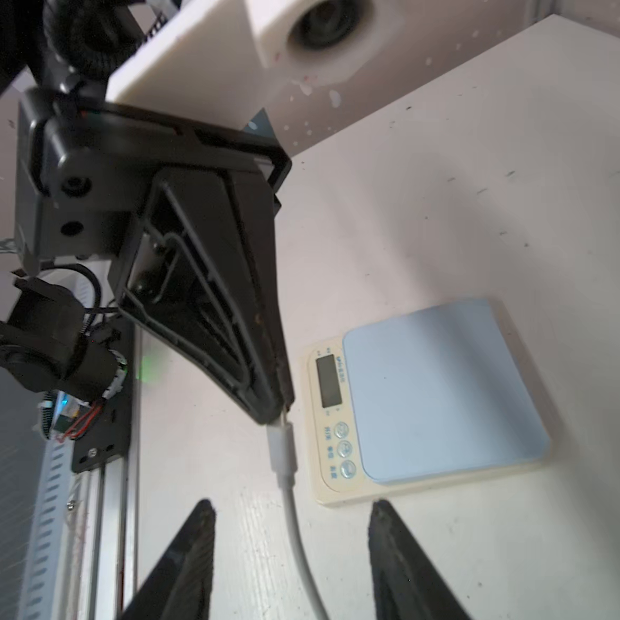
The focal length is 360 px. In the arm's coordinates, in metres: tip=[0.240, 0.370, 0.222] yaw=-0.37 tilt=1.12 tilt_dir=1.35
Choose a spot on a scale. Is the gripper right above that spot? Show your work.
Scale: pixel (422, 411)
Where the gripper would land: (378, 566)
Error right in the image ≈ 0.050 m
Error up in the image ≈ 0.089 m
Image right, in the arm's axes = (cos(yaw), sin(yaw)) = (cos(-0.37), sin(-0.37)) = (0.932, -0.362)
Image up, in the arm's axes = (-sin(yaw), cos(yaw)) = (0.362, 0.932)
Move = error right * image right + error up * image up = 0.050 * (0.932, -0.362) + 0.089 * (0.362, 0.932) = (0.079, 0.065) m
New position = tip + move = (0.240, 0.370) + (0.079, 0.065) = (0.319, 0.435) m
Distance to move = sqrt(0.079^2 + 0.065^2) = 0.102 m
Lined up (within 0.02 m)? 0.102 >= 0.02, so no
